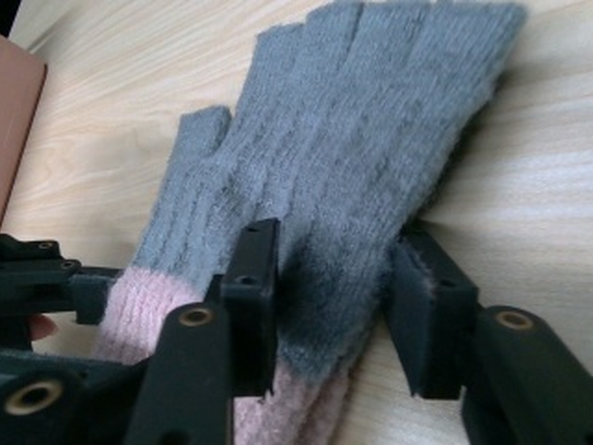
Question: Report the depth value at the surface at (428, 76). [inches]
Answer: 3.6 inches

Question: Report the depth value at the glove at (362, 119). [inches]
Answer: 3.9 inches

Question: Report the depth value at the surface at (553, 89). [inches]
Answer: 3.8 inches

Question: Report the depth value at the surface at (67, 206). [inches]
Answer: 10.7 inches

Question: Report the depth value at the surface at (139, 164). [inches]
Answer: 8.7 inches

